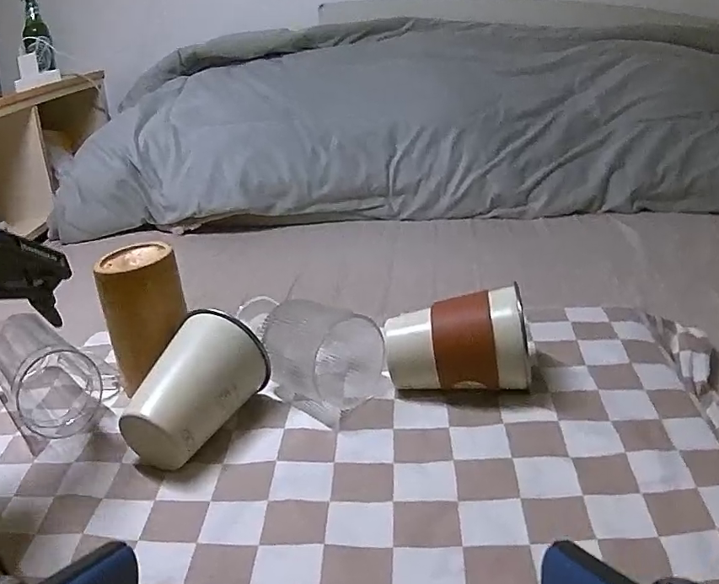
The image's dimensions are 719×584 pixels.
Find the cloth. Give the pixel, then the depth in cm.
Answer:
(416, 523), 34.9 cm

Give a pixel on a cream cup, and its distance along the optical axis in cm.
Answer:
(197, 388), 41.5 cm

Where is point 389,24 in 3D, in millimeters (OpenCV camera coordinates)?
(68, -610, 1330)

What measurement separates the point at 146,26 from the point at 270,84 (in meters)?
0.45

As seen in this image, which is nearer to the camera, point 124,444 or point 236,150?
point 124,444

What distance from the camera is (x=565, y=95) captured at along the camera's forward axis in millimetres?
1172

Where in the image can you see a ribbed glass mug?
[332,355]

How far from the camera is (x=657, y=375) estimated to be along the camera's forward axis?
46.6 cm

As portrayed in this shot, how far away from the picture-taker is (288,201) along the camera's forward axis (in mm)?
1113

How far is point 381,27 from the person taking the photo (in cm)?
132.9

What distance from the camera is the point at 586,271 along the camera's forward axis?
0.85 meters

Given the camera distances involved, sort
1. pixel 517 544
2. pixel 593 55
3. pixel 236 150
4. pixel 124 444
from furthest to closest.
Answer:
pixel 593 55 → pixel 236 150 → pixel 124 444 → pixel 517 544

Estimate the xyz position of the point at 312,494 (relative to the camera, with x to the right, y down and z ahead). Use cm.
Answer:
(-3.0, 12.7, 38.1)

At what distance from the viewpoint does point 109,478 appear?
1.331 feet

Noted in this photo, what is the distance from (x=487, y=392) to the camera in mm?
466

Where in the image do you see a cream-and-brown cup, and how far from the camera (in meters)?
[458, 342], 0.440 meters

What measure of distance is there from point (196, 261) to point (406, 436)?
26.60 inches

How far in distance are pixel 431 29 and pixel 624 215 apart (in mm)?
603

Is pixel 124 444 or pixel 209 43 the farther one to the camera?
pixel 209 43

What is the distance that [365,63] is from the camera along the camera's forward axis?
1.24 meters

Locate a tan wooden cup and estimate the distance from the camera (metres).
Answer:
[142, 304], 0.468 metres

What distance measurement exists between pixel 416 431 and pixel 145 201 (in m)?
0.87

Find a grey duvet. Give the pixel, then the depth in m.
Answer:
(501,127), 1.124 m
